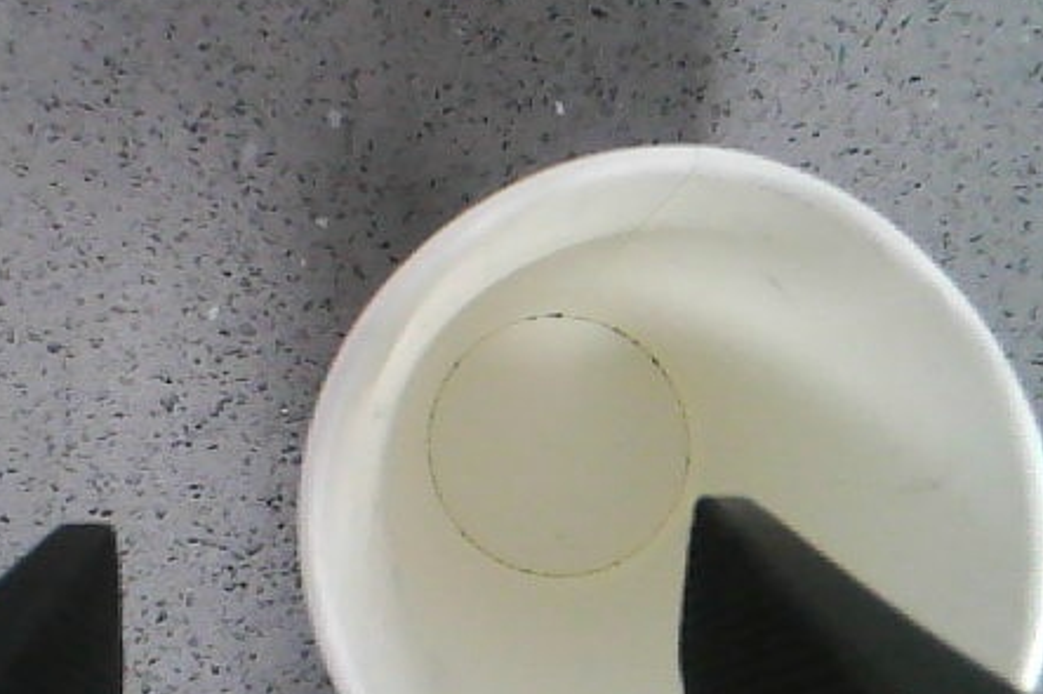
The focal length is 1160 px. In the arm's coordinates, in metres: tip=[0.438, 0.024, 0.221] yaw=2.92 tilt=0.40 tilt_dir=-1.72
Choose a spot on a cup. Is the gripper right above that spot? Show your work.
Cup: pixel (650, 330)
Where the gripper would land: (407, 481)
Gap right in the image: about 0.049 m
Gap up in the image: about 0.025 m
Image right, in the arm's axes = (cos(yaw), sin(yaw)) = (cos(2.92), sin(2.92)) = (-0.976, 0.220)
Image up, in the arm's axes = (-sin(yaw), cos(yaw)) = (-0.220, -0.976)
Move = gap right * image right + gap up * image up = 0.049 * (-0.976, 0.220) + 0.025 * (-0.220, -0.976) = (-0.053, -0.014) m
Goal = tip + move = (0.438, 0.024) + (-0.053, -0.014) = (0.385, 0.010) m
Distance to move = sqrt((-0.053)^2 + (-0.014)^2) = 0.055 m
Lined up (within 0.02 m)? 0.055 >= 0.02, so no
